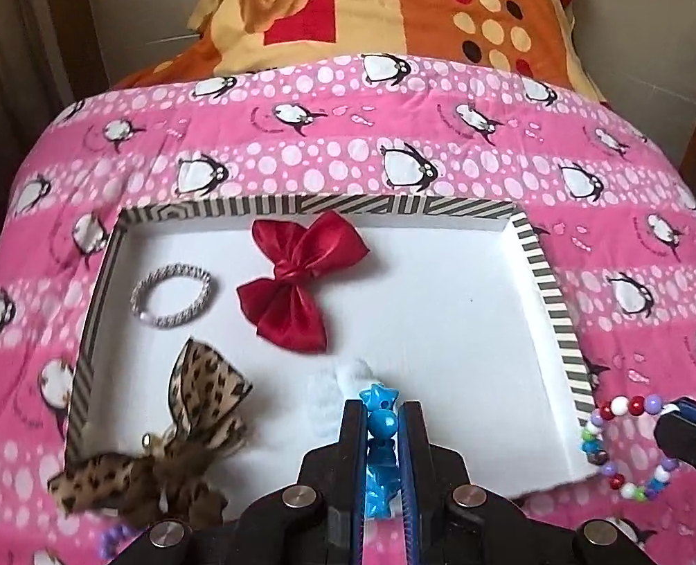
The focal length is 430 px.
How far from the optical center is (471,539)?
0.210 ft

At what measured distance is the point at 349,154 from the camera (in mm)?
389

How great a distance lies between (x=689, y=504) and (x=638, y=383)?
116mm

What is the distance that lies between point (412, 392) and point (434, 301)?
0.07 m

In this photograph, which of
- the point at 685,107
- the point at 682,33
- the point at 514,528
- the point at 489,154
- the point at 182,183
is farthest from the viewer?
the point at 685,107

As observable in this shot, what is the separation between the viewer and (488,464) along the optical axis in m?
0.25

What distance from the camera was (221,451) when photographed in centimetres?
23.8

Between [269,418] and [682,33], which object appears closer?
[269,418]

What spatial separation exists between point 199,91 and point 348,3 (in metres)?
0.21

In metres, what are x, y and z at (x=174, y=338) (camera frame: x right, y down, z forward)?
(-0.123, 0.038, 0.283)

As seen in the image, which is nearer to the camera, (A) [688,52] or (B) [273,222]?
(B) [273,222]

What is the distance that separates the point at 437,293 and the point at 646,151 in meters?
0.41

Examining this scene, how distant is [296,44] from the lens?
44.6 centimetres

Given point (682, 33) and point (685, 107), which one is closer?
point (682, 33)

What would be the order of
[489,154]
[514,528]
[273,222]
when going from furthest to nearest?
[489,154] → [273,222] → [514,528]

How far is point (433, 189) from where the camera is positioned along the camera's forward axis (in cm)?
38.6

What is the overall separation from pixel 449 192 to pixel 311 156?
0.13 m

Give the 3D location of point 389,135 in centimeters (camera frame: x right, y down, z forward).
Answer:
(3.9, -14.5, 40.3)

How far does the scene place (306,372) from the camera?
0.28 metres

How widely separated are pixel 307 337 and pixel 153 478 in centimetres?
13.7

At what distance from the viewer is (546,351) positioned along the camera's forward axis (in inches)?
11.39

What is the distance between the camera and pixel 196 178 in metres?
0.37

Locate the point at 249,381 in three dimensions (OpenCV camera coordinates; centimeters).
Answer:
(-6.5, 6.4, 26.9)
